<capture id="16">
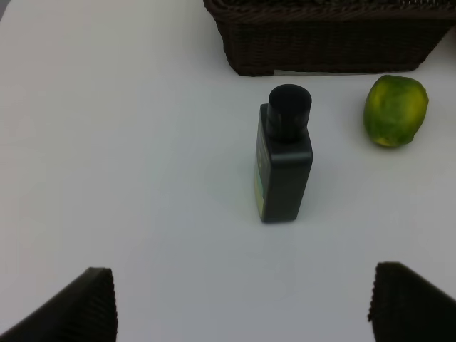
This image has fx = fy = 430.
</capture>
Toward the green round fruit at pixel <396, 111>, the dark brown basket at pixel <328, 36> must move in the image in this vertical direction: down.
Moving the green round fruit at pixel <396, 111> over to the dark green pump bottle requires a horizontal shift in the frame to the left.
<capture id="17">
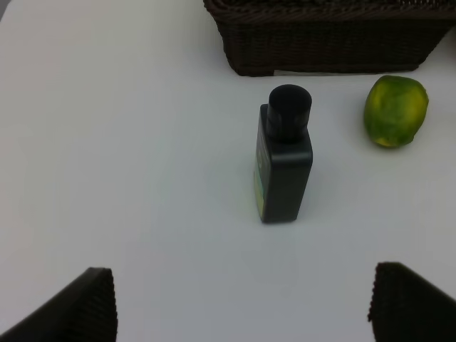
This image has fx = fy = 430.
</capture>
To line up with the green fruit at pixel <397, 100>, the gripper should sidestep right.
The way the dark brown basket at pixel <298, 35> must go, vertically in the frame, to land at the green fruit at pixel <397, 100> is down.
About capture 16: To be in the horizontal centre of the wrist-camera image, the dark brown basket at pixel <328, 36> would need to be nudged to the left.
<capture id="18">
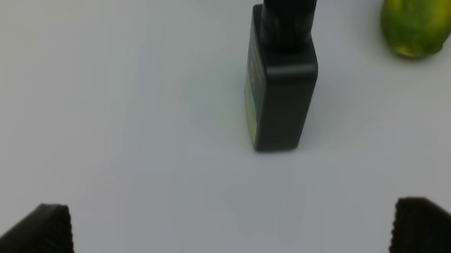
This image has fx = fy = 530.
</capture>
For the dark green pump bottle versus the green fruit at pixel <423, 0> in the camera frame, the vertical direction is down.
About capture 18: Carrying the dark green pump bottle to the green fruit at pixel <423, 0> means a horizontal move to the right in the frame.
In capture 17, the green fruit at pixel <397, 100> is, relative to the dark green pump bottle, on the right.
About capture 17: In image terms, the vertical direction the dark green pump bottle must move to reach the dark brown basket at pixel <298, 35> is up.
